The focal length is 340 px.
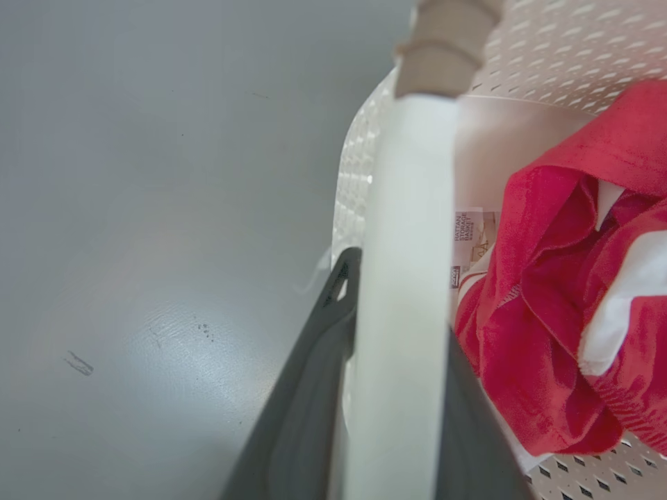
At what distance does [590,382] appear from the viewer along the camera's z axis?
0.146 meters

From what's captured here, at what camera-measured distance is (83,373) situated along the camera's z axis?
283 millimetres

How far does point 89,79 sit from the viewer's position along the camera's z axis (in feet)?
0.810

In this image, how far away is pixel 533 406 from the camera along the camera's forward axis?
6.15 inches

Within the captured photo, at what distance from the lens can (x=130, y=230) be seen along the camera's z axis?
27.5 centimetres

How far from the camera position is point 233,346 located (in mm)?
279

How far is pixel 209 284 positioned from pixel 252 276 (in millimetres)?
38

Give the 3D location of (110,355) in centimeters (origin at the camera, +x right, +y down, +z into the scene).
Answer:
(-17.6, 8.4, 28.4)

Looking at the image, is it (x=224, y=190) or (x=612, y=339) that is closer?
(x=612, y=339)

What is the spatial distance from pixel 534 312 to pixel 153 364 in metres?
0.279

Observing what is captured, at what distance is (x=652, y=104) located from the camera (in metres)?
0.134

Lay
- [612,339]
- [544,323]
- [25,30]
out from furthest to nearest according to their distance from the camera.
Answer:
1. [25,30]
2. [544,323]
3. [612,339]

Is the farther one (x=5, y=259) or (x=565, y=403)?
(x=5, y=259)

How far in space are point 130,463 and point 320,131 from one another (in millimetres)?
307

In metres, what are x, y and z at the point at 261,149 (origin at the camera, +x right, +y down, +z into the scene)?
(-0.055, -0.078, 0.266)

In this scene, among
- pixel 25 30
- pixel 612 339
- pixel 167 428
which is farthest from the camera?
pixel 167 428

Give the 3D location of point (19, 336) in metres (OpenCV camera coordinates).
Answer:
(-0.236, 0.065, 0.270)

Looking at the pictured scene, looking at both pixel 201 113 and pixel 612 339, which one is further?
pixel 201 113

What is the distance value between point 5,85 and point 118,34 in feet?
0.272

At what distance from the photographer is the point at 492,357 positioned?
0.557 ft

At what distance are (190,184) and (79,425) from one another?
213 millimetres

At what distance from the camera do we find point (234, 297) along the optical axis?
0.279m

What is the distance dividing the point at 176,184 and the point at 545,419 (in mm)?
285
